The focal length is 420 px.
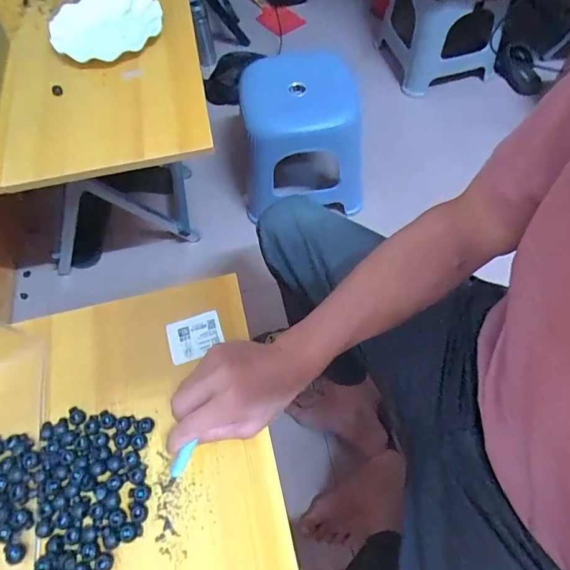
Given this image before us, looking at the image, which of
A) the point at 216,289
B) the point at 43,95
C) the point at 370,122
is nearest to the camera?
the point at 216,289

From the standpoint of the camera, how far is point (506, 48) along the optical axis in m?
1.27

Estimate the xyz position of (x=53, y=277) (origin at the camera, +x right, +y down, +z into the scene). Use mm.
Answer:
(-591, -19, 1078)

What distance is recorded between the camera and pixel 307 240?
63.4 cm

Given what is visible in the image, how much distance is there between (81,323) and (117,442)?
0.467 ft

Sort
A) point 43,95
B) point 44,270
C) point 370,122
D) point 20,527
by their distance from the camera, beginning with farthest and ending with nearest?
point 370,122
point 44,270
point 43,95
point 20,527

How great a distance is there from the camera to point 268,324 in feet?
3.01

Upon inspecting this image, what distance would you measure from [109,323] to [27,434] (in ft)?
0.44

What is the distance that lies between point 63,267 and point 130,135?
0.42 meters

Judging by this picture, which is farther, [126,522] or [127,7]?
[127,7]

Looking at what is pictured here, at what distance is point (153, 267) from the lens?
117.2 centimetres

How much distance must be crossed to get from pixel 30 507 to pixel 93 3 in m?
0.79

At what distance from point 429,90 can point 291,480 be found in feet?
3.92

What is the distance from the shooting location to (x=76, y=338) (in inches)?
18.46

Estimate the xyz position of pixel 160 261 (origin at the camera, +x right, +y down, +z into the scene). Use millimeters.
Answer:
(-346, -67, 1171)

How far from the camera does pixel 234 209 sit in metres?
1.18

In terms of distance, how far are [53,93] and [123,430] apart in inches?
21.25

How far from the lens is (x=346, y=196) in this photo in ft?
3.58

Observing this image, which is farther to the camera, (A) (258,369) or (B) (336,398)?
(B) (336,398)

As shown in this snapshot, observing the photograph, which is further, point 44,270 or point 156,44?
point 44,270

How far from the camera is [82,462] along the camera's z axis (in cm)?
40.7

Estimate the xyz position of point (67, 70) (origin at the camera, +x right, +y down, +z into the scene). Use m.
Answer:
(-0.341, -0.337, 0.652)

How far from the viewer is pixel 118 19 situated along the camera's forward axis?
0.78 m
